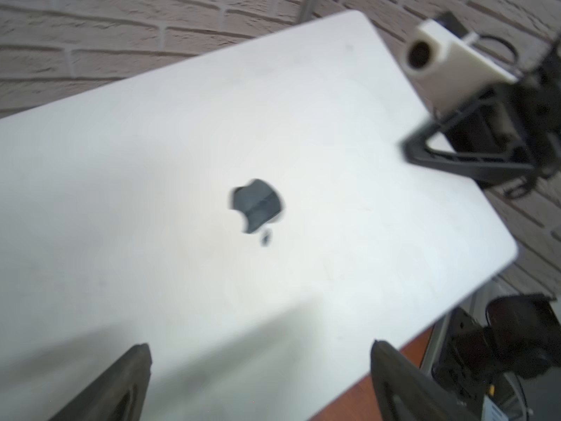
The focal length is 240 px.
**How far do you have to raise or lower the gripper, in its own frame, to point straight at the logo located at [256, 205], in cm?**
Go 2.6cm up.

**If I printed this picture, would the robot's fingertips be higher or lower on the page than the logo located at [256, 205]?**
In the picture, the robot's fingertips appear lower than the logo located at [256, 205].

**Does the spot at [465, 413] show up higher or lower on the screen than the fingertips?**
In the image, the spot at [465, 413] appears lower than the fingertips.

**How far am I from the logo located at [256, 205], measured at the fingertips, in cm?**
8.0cm in a straight line.

